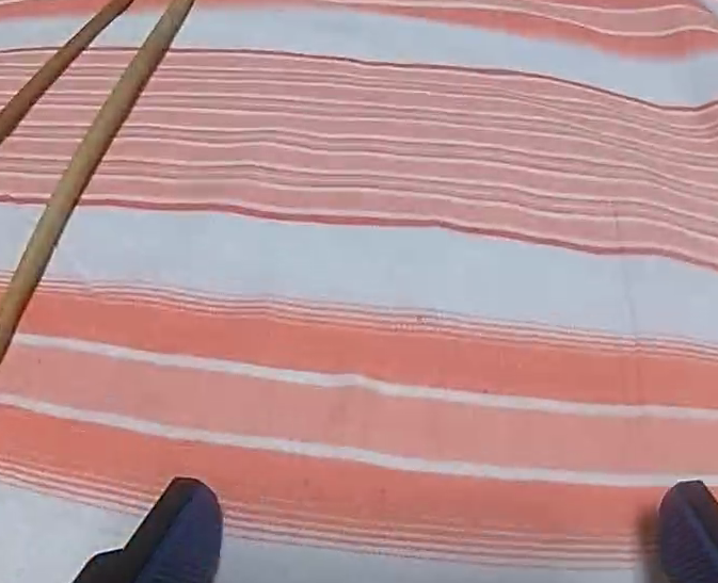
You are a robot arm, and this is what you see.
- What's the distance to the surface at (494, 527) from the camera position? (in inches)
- 4.6 inches or so.
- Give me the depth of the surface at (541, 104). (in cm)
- The surface at (541, 104) sits about 19.9 centimeters away.
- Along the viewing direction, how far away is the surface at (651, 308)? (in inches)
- 5.8 inches or so.
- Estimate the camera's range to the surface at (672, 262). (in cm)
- I'd estimate 15.7 centimeters.
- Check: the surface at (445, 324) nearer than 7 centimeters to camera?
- No.
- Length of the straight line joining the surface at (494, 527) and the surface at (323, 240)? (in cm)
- I get 8.0 centimeters.
